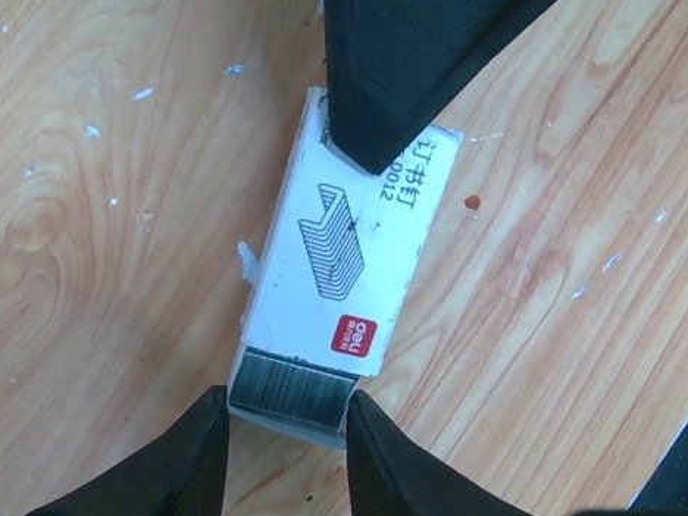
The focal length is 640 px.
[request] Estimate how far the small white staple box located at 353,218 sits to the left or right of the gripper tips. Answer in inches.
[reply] 0.5in to the right.
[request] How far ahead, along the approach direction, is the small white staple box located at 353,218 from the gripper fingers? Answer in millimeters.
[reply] Around 17mm.
